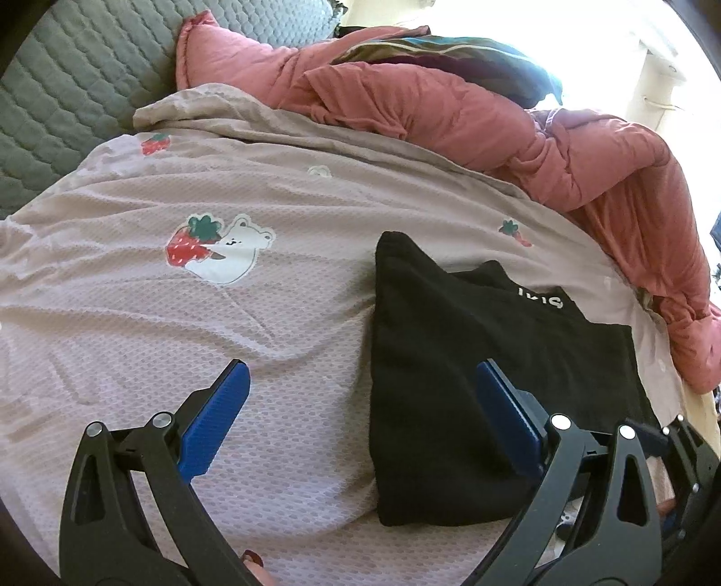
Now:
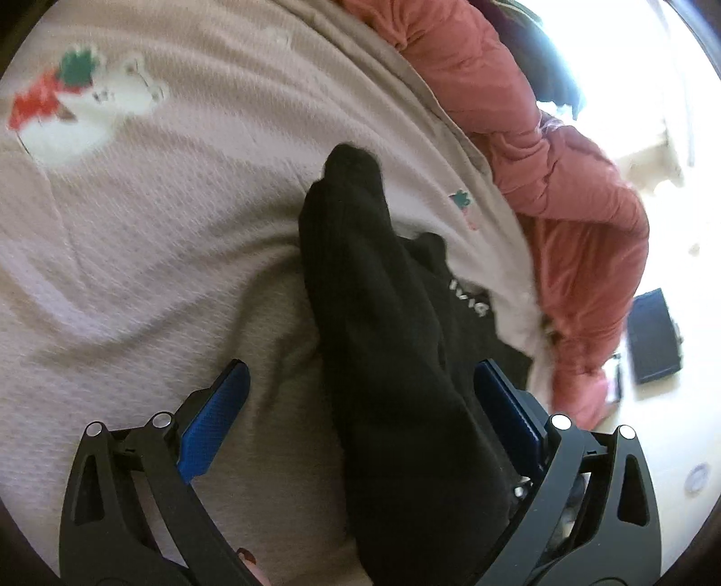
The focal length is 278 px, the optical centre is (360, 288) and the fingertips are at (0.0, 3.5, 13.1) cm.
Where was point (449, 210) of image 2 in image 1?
[499, 240]
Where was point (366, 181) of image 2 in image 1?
[395, 251]
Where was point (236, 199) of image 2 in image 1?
[344, 281]
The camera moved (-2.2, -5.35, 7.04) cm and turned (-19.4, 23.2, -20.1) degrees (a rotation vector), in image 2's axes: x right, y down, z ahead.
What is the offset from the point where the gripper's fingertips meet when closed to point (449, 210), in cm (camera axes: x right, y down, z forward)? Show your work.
Same point in image 1: (499, 240)
Lens distortion: too large to triangulate
Estimated depth ≈ 29.9 cm
Right of the camera ≈ 10.3 cm
Down from the camera ≈ -8.9 cm
From the fingertips = (right, down, depth) − fingertips = (10.3, -8.9, 29.9) − (0.0, 3.5, 13.1) = (10.3, -12.4, 16.8) cm
Would the fingertips close on that exact spot? no
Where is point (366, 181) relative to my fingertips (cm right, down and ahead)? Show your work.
Same point in image 1: (395, 251)
Lens distortion: too large to triangulate
Estimated depth ≈ 13.2 cm
Right of the camera ≈ 0.3 cm
Down from the camera ≈ -5.3 cm
From the fingertips = (right, down, depth) − fingertips = (0.3, -5.3, 13.2) − (0.0, 3.5, 13.1) = (0.3, -8.8, 0.1) cm
Would the fingertips close on that exact spot? no
